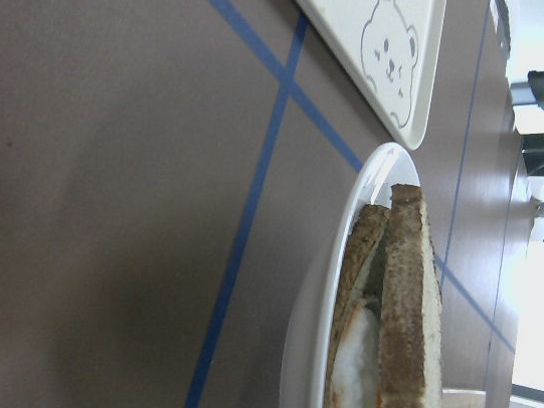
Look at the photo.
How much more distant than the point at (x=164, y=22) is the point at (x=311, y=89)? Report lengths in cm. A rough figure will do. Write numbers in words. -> Ten centimetres
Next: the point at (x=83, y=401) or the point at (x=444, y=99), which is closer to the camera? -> The point at (x=83, y=401)
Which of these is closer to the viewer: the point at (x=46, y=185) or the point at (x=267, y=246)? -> The point at (x=46, y=185)
